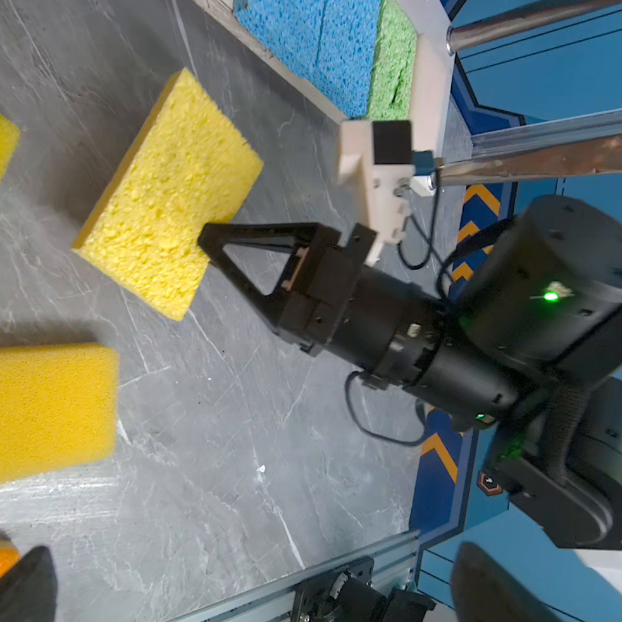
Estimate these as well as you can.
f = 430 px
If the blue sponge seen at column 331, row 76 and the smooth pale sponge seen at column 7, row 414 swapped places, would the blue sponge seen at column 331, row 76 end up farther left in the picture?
Yes.
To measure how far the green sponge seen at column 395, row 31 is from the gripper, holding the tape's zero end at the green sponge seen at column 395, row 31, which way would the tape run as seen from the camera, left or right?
Left.
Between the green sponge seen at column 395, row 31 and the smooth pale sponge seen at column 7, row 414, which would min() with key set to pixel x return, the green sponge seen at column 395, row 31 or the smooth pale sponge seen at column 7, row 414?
The smooth pale sponge.
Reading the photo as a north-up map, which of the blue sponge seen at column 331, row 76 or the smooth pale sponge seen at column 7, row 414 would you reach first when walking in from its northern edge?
The blue sponge.
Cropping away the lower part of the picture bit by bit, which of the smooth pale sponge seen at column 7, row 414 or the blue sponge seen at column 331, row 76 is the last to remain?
The blue sponge.
